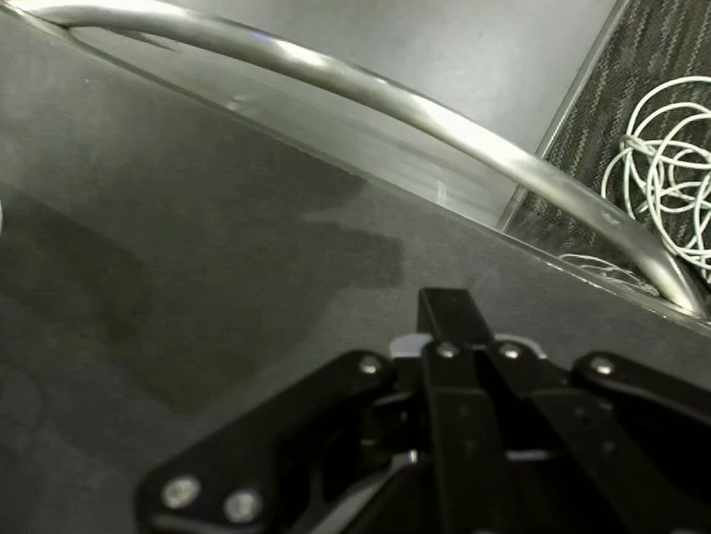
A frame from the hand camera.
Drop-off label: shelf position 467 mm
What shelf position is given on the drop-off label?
The shelf position given is 467 mm.
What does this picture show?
A black robot gripper is held over a dark grey surface with a curved metal bar along its edge, and a tangled cable lies on the carpet beyond.
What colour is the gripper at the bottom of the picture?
The gripper is black.
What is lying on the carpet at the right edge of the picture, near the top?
A tangled white cable
If I'm looking through this camera, how far away is the point at (394,97), in centimetres? Number only.
38.8
Not the pixel distance, the real one: how far is the surface at (105,369) from the surface at (603,316), in centimetres? Number only.
31.6
